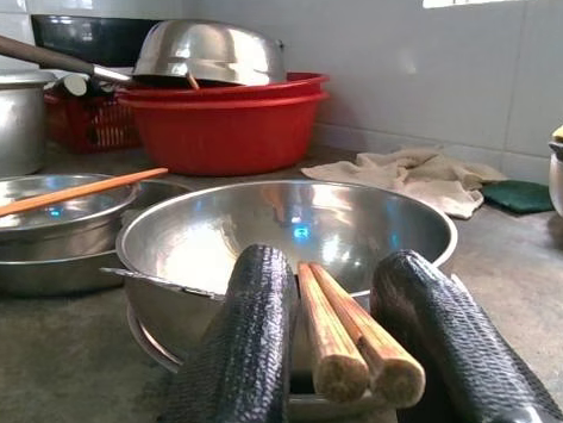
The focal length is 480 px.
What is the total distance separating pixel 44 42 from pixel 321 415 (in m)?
0.911

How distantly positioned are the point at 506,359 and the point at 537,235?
0.370 metres

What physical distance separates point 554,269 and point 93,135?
2.128 ft

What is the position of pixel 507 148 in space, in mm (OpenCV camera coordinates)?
(256, -71, 535)

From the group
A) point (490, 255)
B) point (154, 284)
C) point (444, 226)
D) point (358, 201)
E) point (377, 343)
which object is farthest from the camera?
point (490, 255)

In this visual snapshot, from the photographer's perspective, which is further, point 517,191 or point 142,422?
point 517,191

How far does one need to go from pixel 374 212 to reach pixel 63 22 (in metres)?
0.848

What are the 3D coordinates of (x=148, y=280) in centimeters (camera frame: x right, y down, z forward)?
(-4.7, 2.4, 17.1)

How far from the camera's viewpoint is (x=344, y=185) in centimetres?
26.9

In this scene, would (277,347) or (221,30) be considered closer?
(277,347)

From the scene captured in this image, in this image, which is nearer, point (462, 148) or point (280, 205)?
point (280, 205)

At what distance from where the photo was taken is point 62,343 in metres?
0.250

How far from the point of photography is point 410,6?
0.611 m

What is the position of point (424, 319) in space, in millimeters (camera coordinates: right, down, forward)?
(22, 17, 72)

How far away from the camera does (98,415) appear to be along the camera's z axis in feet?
0.655

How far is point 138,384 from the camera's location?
0.218m

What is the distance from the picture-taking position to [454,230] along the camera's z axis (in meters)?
0.205

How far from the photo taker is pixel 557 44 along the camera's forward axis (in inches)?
18.75

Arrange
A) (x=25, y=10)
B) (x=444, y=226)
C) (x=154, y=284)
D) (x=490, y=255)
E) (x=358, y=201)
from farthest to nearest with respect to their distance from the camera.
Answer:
1. (x=25, y=10)
2. (x=490, y=255)
3. (x=358, y=201)
4. (x=444, y=226)
5. (x=154, y=284)

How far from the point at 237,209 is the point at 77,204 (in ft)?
0.474

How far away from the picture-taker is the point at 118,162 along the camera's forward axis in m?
0.673

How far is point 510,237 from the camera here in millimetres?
382

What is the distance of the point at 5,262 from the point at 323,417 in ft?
0.653
